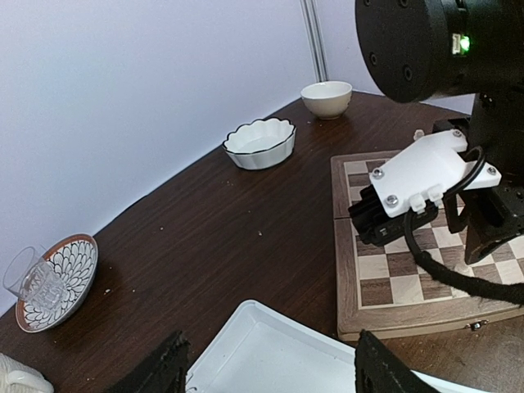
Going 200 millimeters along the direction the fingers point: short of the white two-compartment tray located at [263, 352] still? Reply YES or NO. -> NO
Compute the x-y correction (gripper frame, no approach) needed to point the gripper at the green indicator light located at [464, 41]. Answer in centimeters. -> right: 6.0 centimeters / up: 10.8 centimeters
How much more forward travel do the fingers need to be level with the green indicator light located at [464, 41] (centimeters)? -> 1.4 centimeters
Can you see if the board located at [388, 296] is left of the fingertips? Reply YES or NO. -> NO
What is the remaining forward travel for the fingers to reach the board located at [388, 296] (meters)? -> 0.117 meters
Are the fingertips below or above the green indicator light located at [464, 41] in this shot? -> below
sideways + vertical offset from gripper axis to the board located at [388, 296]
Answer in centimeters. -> right: 11.0 centimeters / down: 9.0 centimeters
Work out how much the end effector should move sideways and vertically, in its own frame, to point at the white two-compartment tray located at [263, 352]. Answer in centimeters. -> left: 0.9 centimeters / down: 14.5 centimeters
